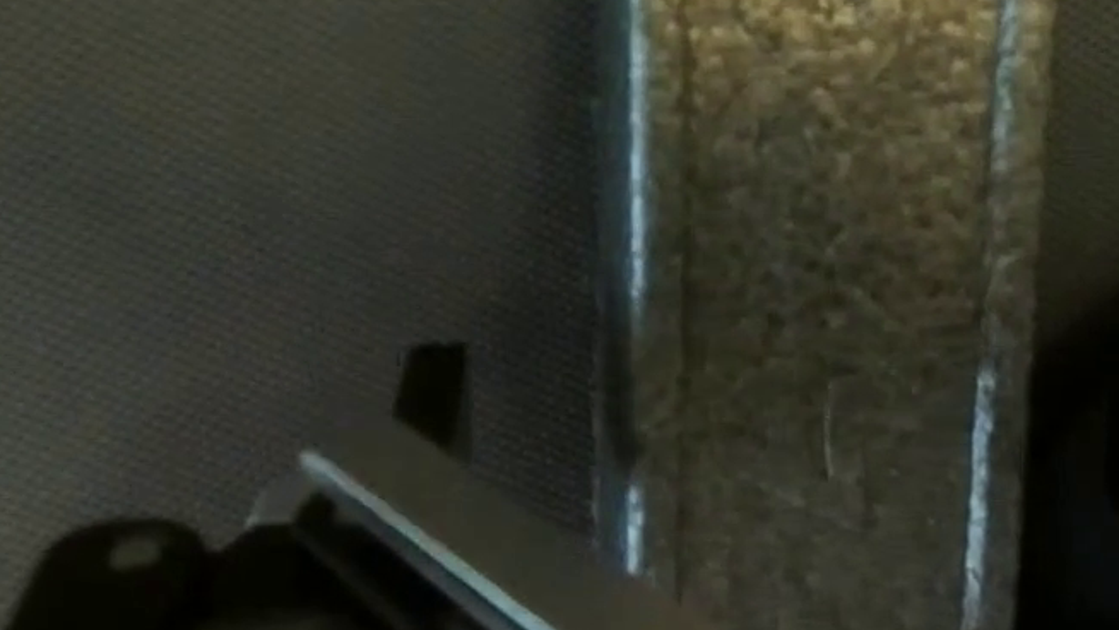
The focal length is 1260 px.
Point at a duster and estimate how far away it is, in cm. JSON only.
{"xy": [832, 161], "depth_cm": 14.1}
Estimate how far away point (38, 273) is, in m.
0.158
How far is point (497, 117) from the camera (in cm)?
15.8
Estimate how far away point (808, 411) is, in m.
0.147
